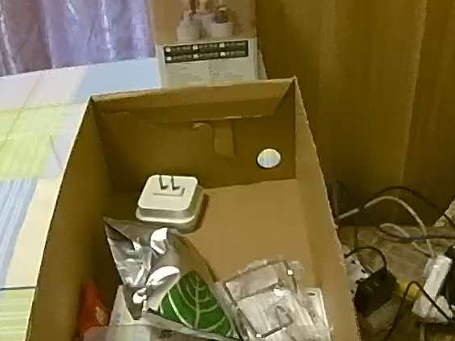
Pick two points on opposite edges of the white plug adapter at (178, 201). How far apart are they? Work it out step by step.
Real size ≈ 6.7 cm
Endpoints: (141, 192), (202, 207)
Apparent size = √((202 − 141)² + (207 − 192)²) = 63 px
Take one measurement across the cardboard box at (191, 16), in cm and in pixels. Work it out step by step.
Real size ≈ 13.1 cm
Endpoints: (151, 20), (254, 12)
Apparent size = √((254 − 151)² + (20 − 12)²) = 103 px
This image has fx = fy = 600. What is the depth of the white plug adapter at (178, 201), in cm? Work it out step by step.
Depth = focal length × real size / apparent size = 600 × 6.7 / 63 = 63.8 cm
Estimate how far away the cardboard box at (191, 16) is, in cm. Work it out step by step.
Depth = focal length × real size / apparent size = 600 × 13.1 / 103 = 76.3 cm
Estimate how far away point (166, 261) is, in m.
0.472
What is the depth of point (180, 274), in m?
0.462
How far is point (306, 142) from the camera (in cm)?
55.0
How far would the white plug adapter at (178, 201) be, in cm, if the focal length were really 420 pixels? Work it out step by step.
Depth = focal length × real size / apparent size = 420 × 6.7 / 63 = 44.7 cm
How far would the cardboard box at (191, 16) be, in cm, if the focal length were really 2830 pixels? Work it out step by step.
Depth = focal length × real size / apparent size = 2830 × 13.1 / 103 = 359.9 cm
